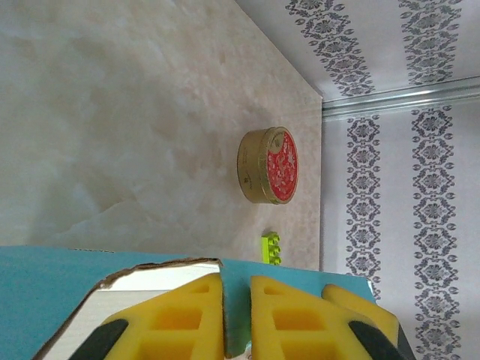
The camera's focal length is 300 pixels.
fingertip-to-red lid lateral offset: right: 4 cm
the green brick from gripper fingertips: 32 cm
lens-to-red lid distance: 35 cm
